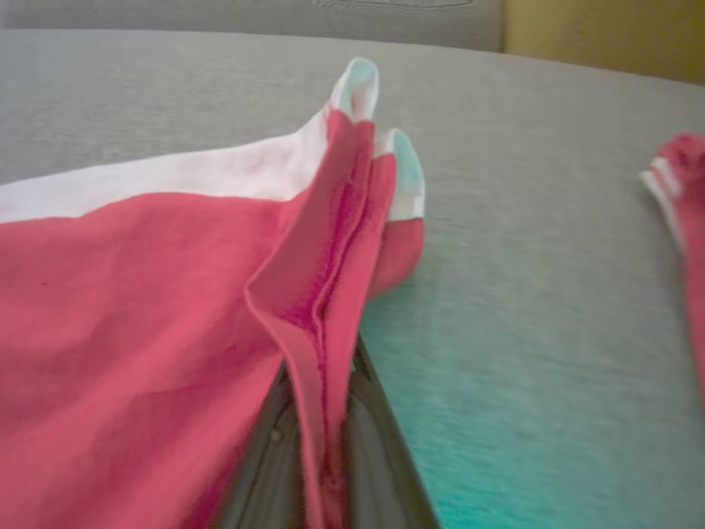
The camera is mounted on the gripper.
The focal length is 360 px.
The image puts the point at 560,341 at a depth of 126 millimetres.
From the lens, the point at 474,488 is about 99 millimetres away.
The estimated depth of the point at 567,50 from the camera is 373 millimetres.
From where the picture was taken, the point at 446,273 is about 138 millimetres away.
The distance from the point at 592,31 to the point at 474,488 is 412 millimetres.
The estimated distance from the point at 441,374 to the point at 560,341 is 43 millimetres.
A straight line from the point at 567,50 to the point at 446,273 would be 356 millimetres long.
